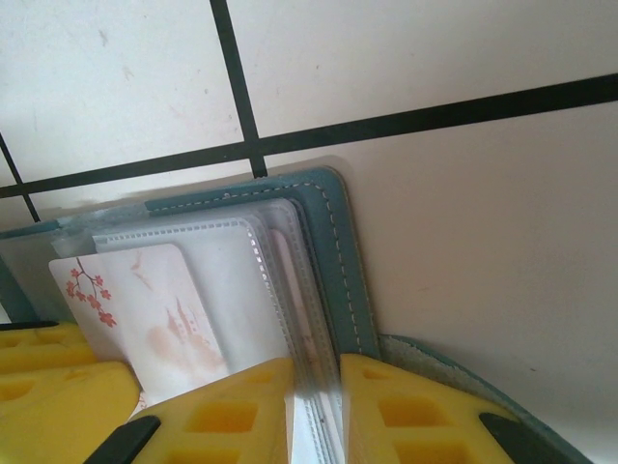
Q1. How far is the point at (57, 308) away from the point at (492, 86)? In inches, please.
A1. roughly 6.1 in

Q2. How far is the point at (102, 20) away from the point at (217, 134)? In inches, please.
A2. roughly 1.6 in

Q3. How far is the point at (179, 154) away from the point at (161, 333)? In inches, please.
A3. roughly 2.0 in

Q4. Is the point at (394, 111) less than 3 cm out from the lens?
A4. No.

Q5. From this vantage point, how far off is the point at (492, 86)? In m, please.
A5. Approximately 0.062 m.

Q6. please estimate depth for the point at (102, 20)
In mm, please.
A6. Roughly 90 mm.

